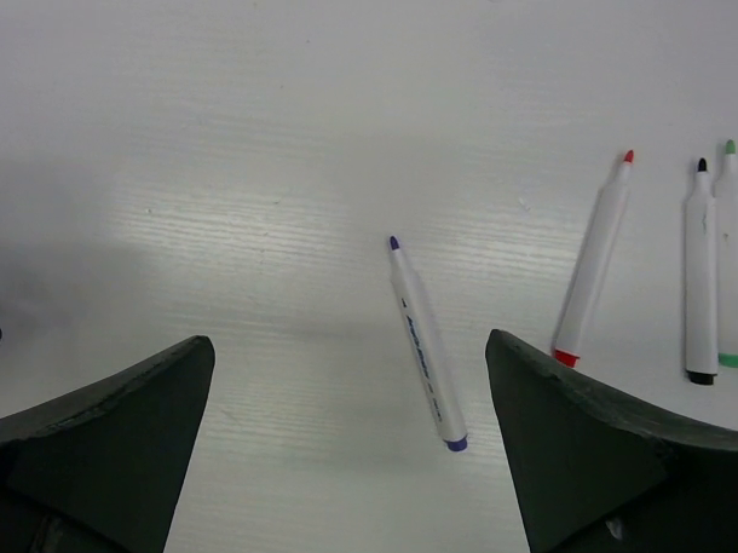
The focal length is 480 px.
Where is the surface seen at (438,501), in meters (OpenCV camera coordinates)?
(0.035, 0.115, 0.241)

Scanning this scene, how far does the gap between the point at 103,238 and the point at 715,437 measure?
259 millimetres

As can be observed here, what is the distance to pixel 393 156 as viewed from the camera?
242 mm

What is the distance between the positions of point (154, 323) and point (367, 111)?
0.502ft

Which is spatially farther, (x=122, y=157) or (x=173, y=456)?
(x=122, y=157)

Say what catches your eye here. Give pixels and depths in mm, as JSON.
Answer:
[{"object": "uncapped purple-tipped pen", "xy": [426, 346], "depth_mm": 236}, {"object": "red-tipped pen", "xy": [593, 263], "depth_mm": 238}, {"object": "black-tipped pen", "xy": [701, 275], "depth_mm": 235}]

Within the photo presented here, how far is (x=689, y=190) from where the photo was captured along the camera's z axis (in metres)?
0.240

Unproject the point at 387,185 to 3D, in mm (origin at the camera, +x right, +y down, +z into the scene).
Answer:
(9, -46, 242)

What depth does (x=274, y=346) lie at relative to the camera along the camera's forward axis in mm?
242

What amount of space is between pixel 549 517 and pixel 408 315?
0.142 meters

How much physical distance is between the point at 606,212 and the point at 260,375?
192 mm

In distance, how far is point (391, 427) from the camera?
9.51 inches

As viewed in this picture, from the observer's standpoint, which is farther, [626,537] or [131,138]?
[131,138]

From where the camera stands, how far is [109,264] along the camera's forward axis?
0.243 meters

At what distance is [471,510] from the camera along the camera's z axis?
24.1cm

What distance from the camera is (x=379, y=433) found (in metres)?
0.242

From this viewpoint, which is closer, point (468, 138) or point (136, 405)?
point (136, 405)

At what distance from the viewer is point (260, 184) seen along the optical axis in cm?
24.2
